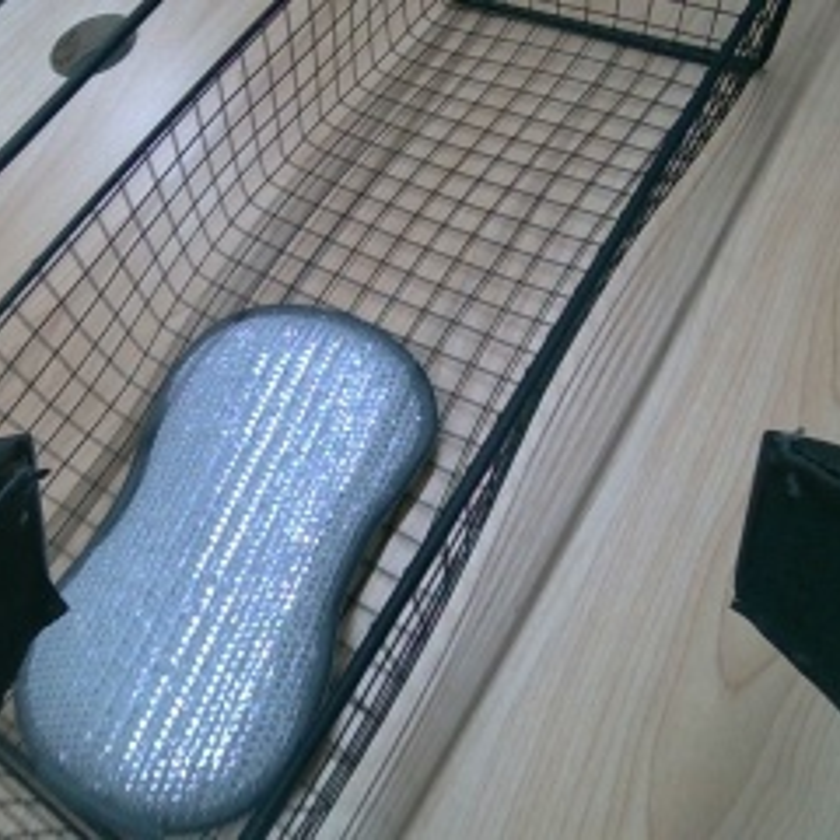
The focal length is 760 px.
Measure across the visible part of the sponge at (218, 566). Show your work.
True size ≈ 8.2 cm
Opposite edges: (109, 512), (335, 625)
Size in the image = √((335 - 109)² + (625 - 512)²) = 253 px
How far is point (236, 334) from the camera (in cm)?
27.5
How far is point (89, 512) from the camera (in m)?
0.279
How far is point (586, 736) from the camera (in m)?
0.213
